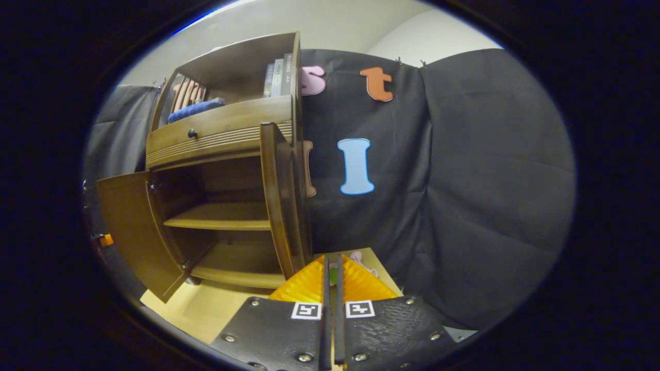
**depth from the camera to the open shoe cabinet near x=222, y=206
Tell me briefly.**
60.2 cm from the camera.

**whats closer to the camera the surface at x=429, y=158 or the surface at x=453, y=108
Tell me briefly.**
Looks like the surface at x=453, y=108.

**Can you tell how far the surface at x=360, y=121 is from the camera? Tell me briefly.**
Roughly 73.9 cm.

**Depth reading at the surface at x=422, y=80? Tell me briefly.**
Depth: 68.3 cm.

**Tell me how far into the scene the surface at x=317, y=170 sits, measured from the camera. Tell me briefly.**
Roughly 74.7 cm.

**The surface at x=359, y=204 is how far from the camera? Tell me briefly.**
Close to 81.7 cm.

